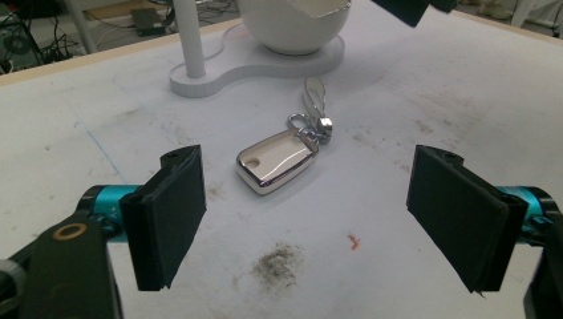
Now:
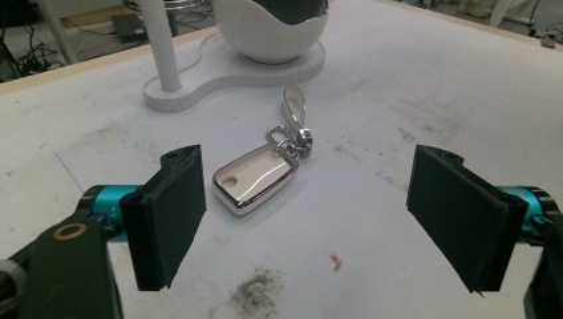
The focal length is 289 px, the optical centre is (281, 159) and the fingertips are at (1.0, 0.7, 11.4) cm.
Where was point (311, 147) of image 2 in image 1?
[331, 135]
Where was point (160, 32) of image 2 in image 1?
[189, 21]
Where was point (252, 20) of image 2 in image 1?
[276, 12]
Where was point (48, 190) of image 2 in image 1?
[83, 164]
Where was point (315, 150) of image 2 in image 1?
[334, 138]
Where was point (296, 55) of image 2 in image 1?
[317, 47]
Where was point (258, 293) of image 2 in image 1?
[279, 265]
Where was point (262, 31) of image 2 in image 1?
[285, 22]
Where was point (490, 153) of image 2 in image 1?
[508, 148]
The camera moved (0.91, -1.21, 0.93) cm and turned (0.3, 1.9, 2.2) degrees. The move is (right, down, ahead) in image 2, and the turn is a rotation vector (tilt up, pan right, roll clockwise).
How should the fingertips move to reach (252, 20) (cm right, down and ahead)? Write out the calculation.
In image 1: (276, 12)
Lens distortion: small
With the camera's turn undone = (276, 12) rotated by (-0.3, -1.9, -2.2) degrees = (261, 14)
Shift in x = 261 - 252 = 9 px, too small to triangulate
Estimated depth ~ 30.0 cm
Right of the camera = (x - centre x) * depth / focal length = (252 - 281) * 30.0 / 289 = -3.0 cm
Down from the camera = (y - centre y) * depth / focal length = (20 - 159) * 30.0 / 289 = -14.4 cm
Offset = (right, down, depth) - fingertips = (-3.0, -14.4, 30.0) - (1.0, 0.7, 11.4) = (-4.0, -15.1, 18.6) cm
Is that point where the fingertips would close? no
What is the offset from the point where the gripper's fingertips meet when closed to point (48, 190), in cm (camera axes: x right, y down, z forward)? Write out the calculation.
In image 1: (83, 164)
Lens distortion: small
With the camera's turn undone = (83, 164) rotated by (-0.3, -1.9, -2.2) degrees = (69, 174)
Shift in x = 69 - 48 = 21 px
Pixels from centre = 69 - 281 = -212 px
Depth = (focal length * move right - pixels from centre * move ahead) / shift = (289 * 0.91 - (-212) * 0.93) / 21 = (262.99 - (-197.16)) / 21 = 460.15 / 21 = 21.9 cm
Right of the camera ~ -17.9 cm
Down from the camera ~ 2.4 cm
Offset = (right, down, depth) - fingertips = (-17.9, 2.4, 21.9) - (1.0, 0.7, 11.4) = (-18.9, 1.7, 10.5) cm
Is that point where the fingertips would close? no
